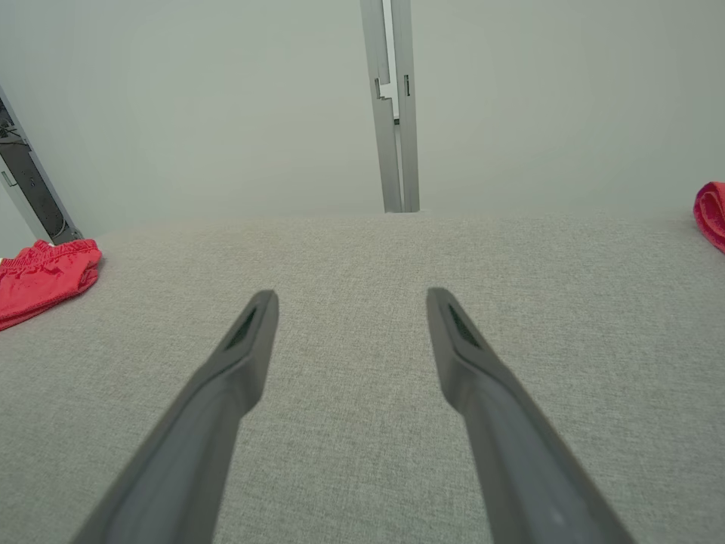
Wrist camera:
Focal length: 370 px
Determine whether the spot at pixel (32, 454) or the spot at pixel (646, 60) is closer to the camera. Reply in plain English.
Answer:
Comparing the spot at pixel (32, 454) and the spot at pixel (646, 60), the smaller distance from the camera belongs to the spot at pixel (32, 454).
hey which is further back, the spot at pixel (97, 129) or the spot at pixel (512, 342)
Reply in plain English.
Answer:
Between the spot at pixel (512, 342) and the spot at pixel (97, 129), the one that lies farther from the camera is the spot at pixel (97, 129).
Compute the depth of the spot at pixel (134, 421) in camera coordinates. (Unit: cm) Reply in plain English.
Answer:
The spot at pixel (134, 421) lies at roughly 24.5 centimetres from the camera.
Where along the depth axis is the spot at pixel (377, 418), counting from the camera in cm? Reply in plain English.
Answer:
The spot at pixel (377, 418) has a depth from the camera of 22.3 centimetres.
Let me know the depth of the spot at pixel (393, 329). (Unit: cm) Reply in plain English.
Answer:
The depth of the spot at pixel (393, 329) is 28.1 centimetres.
